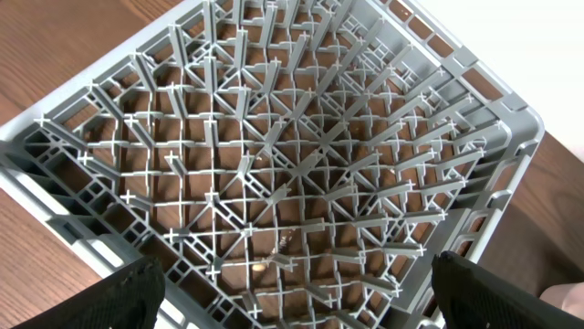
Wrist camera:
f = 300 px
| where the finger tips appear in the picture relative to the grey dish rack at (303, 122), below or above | below |
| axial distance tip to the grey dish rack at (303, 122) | 13 in |
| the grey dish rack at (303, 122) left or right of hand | right |
